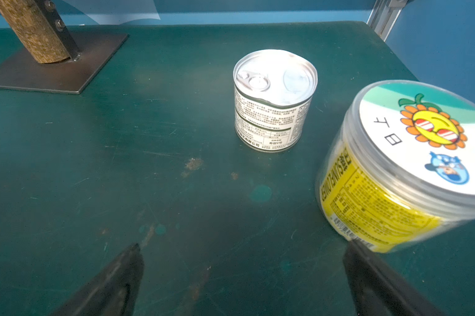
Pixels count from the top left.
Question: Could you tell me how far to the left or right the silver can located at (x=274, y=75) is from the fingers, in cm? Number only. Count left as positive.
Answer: -2.8

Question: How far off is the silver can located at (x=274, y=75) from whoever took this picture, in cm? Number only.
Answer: 19.8

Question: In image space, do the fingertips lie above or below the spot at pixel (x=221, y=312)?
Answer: above

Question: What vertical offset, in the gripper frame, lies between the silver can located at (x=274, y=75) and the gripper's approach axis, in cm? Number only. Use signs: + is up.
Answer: 5.1

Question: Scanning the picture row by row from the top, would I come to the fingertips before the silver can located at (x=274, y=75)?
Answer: no

